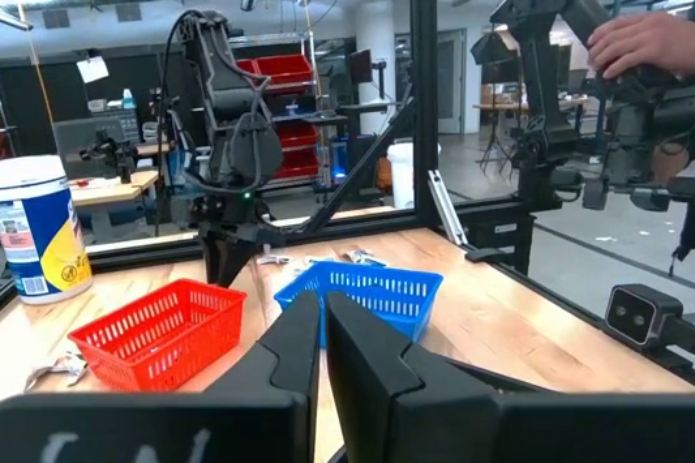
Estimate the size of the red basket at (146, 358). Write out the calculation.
True size ≈ 15.7 cm
Edges: (96, 374), (243, 300)
Size in pixels = sqrt((243 - 96)^2 + (374 - 300)^2) = 165 px
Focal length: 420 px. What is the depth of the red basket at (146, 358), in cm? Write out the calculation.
Depth = focal length * true size / size in pixels = 420 * 15.7 / 165 = 40.0 cm
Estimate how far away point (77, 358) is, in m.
0.477
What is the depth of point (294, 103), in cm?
298.4
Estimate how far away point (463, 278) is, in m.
0.579
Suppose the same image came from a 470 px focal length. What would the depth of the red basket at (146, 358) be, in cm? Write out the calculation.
Depth = focal length * true size / size in pixels = 470 * 15.7 / 165 = 44.7 cm
